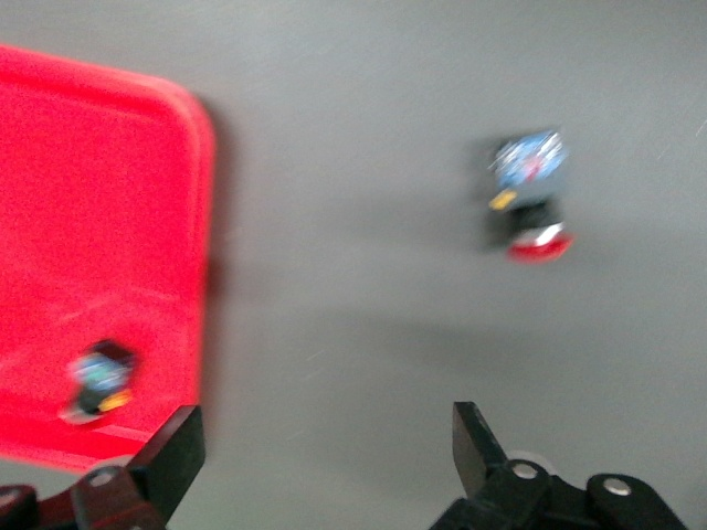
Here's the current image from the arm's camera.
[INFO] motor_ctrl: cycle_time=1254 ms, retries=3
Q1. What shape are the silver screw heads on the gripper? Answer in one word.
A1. Round

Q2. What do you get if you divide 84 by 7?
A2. Dividing 84 by 7 gives 12.

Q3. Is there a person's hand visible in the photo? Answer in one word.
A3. No

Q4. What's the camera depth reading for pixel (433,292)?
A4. 31.8 centimeters

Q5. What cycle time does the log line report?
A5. The log line reports a cycle time of 1254 ms.

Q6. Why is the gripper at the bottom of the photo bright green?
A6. The gripper at the bottom is actually black, not bright green.

